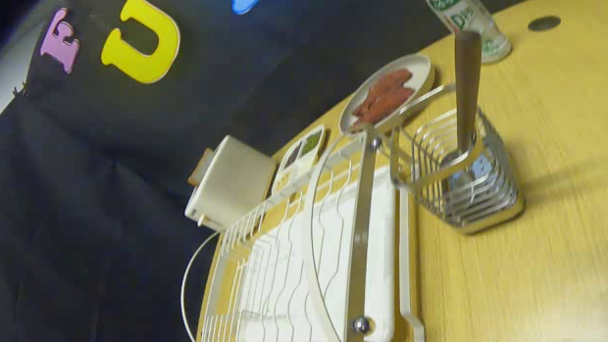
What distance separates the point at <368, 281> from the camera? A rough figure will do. 30cm
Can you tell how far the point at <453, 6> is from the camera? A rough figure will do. 32cm
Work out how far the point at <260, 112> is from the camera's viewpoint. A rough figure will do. 88cm
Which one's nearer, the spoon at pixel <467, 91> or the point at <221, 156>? the spoon at pixel <467, 91>
